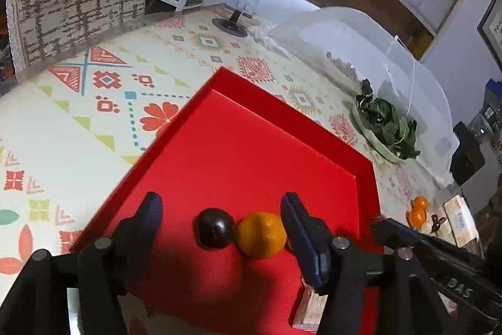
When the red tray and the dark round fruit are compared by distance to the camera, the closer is the dark round fruit.
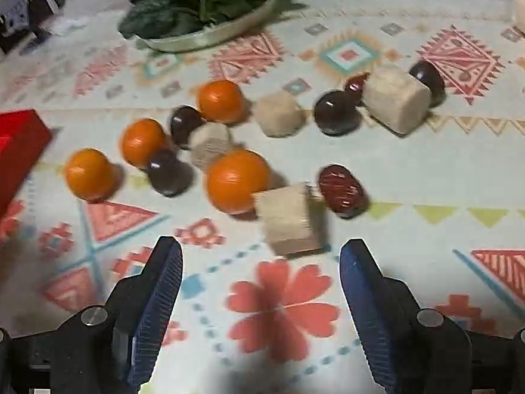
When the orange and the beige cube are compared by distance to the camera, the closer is the beige cube.
